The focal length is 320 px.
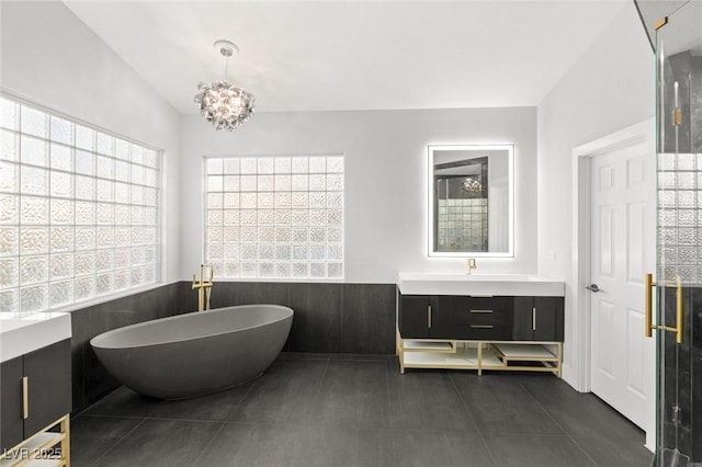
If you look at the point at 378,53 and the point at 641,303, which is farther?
the point at 378,53

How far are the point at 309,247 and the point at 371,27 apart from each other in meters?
2.29

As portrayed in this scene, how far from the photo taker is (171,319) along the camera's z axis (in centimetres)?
316

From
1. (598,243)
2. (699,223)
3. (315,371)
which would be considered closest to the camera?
(699,223)

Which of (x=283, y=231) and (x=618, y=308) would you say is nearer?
(x=618, y=308)

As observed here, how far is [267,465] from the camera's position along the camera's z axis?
6.21 ft

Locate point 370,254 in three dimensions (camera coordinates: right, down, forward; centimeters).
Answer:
(22, 24, 372)

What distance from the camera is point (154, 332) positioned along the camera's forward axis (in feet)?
9.78

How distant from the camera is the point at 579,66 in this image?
2758 millimetres

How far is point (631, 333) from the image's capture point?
2.31 metres

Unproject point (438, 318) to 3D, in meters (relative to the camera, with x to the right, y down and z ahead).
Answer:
(0.84, 0.82, 3.14)

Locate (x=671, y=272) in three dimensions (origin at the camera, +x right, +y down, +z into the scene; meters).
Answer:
(1.20, 0.15, 1.22)

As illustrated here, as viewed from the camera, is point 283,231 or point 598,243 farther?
point 283,231

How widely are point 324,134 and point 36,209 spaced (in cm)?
258

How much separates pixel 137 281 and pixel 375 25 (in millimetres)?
3248

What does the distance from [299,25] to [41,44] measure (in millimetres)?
1739

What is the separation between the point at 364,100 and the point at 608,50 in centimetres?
207

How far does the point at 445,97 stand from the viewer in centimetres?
341

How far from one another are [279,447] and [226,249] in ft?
7.88

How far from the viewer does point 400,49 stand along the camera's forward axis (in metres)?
2.73

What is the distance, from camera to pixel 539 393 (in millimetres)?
2789

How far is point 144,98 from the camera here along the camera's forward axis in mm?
3201

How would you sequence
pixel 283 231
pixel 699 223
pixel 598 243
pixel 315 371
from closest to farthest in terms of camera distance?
pixel 699 223 → pixel 598 243 → pixel 315 371 → pixel 283 231
